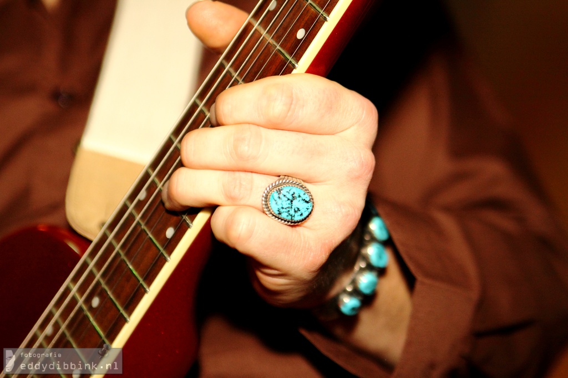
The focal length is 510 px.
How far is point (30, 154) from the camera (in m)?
0.344
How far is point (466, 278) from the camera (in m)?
0.295
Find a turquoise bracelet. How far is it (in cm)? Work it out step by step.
Pixel: (365, 265)
Edges: (350, 315), (381, 218)
Size in pixels = sqrt((381 - 350)^2 + (315 - 218)^2) = 102 px
Actual size ≈ 6.2 cm
Distance = focal length * actual size / size in pixels = 510 * 6.2 / 102 = 31.0 cm
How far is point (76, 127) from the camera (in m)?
0.363
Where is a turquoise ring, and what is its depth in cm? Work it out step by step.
Pixel: (288, 201)
Edges: (264, 190), (312, 211)
Size in pixels = sqrt((312 - 264)^2 + (211 - 190)^2) = 52 px
Actual size ≈ 2.1 cm
Distance = focal length * actual size / size in pixels = 510 * 2.1 / 52 = 20.6 cm
